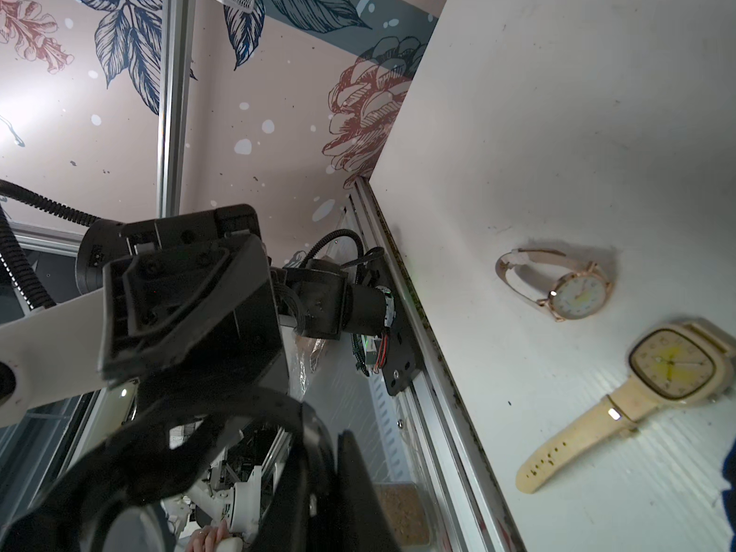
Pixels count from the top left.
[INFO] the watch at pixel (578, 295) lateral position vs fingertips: right by 6.2 inches
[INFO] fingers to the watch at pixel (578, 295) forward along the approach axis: 4.2 inches
